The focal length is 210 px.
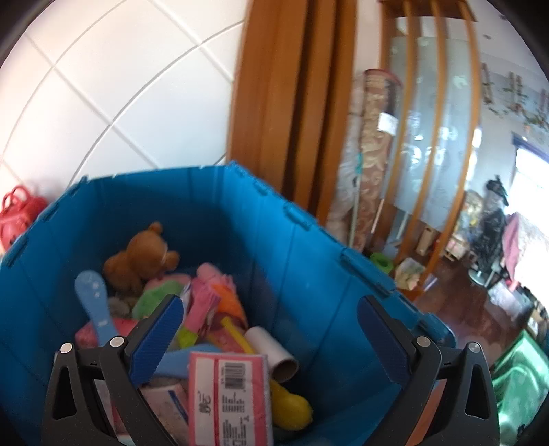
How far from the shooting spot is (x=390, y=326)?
7.3cm

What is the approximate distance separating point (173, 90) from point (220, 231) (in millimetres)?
522

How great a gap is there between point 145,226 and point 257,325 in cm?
36.1

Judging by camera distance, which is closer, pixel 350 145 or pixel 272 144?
pixel 272 144

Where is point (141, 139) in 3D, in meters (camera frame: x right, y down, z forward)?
(-0.442, -0.326, 0.574)

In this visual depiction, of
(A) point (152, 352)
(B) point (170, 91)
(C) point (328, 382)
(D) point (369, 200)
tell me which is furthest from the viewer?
(D) point (369, 200)

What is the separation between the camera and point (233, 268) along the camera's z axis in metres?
0.477

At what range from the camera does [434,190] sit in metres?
0.851

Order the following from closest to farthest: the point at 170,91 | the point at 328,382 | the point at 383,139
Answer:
1. the point at 328,382
2. the point at 170,91
3. the point at 383,139

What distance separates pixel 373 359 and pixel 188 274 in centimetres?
45.7

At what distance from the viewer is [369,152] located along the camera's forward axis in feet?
2.834

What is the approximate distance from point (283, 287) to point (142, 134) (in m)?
0.677

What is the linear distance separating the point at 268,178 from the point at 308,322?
1.948ft

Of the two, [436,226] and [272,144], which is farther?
[436,226]

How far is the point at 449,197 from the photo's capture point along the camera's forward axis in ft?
2.584

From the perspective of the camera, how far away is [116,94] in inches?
17.45

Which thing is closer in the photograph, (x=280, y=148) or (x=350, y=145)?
(x=280, y=148)

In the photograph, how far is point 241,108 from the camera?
1.947ft

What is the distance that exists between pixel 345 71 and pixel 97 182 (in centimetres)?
92.7

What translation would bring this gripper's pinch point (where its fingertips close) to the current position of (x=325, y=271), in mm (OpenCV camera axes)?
(55, 2, 78)

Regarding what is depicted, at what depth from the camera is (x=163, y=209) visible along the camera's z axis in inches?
18.69

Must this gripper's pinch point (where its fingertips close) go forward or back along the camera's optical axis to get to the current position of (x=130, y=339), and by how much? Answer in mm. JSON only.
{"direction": "back", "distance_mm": 65}

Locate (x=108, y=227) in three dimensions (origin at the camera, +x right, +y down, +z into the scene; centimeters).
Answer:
(-41.0, -1.5, 41.9)

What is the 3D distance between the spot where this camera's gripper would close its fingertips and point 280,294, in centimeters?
17.0

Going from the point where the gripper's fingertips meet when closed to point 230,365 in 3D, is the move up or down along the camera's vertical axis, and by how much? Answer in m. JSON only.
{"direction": "down", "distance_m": 0.101}

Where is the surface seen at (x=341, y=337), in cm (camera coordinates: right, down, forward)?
(7.0, 10.3, 18.5)

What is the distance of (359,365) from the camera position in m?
0.158
